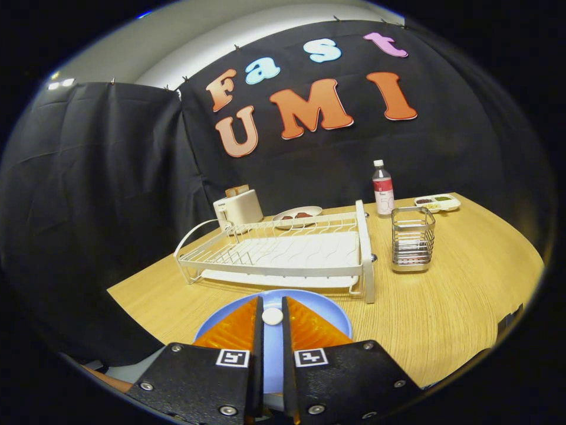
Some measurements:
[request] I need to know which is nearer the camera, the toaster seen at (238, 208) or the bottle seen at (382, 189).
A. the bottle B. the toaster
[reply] A. the bottle
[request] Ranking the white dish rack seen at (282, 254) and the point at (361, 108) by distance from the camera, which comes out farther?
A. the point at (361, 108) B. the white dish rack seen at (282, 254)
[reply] A. the point at (361, 108)
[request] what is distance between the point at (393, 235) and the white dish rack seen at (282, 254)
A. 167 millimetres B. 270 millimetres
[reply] B. 270 millimetres
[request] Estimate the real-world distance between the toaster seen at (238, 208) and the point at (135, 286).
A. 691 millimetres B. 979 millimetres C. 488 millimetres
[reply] C. 488 millimetres
